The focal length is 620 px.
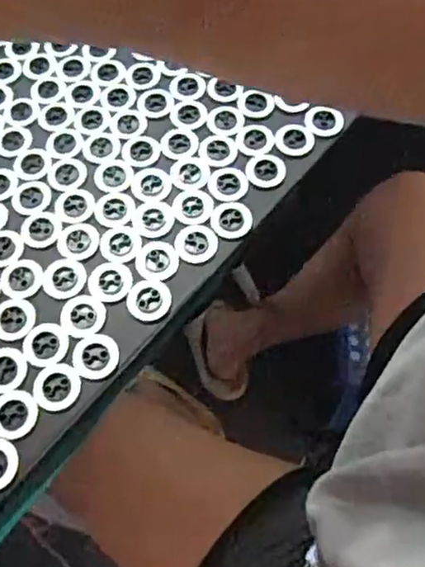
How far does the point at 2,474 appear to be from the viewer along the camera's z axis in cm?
35.7

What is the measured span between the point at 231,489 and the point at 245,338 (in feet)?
1.443

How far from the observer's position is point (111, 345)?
15.40 inches

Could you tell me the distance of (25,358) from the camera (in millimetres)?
387

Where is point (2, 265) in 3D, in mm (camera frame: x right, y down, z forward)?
(-142, -13, 417)

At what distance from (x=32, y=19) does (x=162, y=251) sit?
264 mm

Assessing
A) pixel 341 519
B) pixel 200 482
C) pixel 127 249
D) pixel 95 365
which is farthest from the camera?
pixel 200 482

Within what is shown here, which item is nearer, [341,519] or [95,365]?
[341,519]

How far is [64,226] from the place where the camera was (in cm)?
43.1

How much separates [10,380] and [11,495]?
0.218 feet

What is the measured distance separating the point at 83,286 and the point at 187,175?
0.112 m

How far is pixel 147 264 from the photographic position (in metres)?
0.418

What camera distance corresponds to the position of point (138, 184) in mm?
445

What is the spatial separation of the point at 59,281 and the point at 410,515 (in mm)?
250

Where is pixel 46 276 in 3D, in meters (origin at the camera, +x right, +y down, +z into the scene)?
(-0.111, -0.005, 0.412)

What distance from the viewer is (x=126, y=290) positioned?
16.09 inches

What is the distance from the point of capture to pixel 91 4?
166mm

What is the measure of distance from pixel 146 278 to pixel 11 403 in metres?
0.114

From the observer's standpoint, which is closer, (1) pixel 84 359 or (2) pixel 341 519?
(2) pixel 341 519

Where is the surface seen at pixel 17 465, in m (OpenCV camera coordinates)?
(-0.112, 0.103, 0.360)

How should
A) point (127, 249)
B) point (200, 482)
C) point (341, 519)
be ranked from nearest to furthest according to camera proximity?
point (341, 519)
point (127, 249)
point (200, 482)

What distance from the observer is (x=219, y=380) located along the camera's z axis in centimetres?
101.5

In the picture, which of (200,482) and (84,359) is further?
(200,482)
